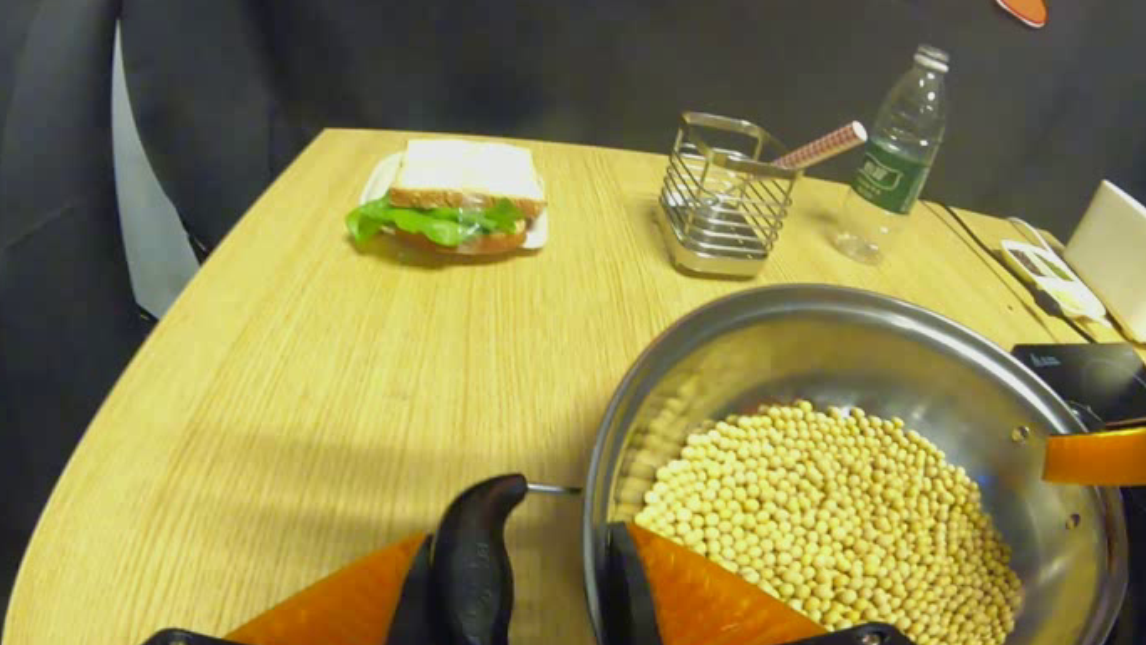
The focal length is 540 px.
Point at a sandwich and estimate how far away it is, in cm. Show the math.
Pixel: (459, 205)
Opposite edges: (388, 191), (545, 203)
Size in the image = √((545 − 388)² + (203 − 191)²) = 157 px
Actual size ≈ 10.6 cm
Depth = focal length × actual size / size in the image = 540 × 10.6 / 157 = 36.5 cm
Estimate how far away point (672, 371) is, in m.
0.19
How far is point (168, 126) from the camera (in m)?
0.54
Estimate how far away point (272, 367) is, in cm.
26.0
